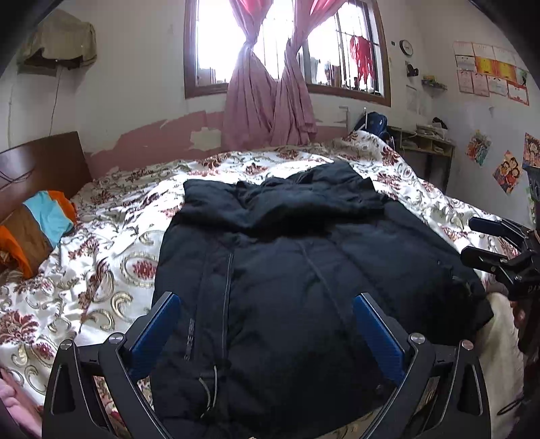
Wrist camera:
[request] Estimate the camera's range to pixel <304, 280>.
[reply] 25.8 centimetres.
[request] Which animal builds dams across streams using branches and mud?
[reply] Beavers build dams across streams with branches and mud.
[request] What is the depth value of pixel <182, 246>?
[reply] 31.9 centimetres.
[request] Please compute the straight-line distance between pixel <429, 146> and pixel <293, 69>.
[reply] 139.3 centimetres.
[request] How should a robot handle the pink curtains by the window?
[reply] It should hold the fabric gently and slide it along slowly, without yanking it down.
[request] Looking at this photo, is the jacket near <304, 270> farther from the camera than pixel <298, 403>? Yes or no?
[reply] Yes.
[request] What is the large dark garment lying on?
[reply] It is lying on a bed with a floral-patterned cover.
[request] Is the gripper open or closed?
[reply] The gripper is open, with its two jaws spread apart.
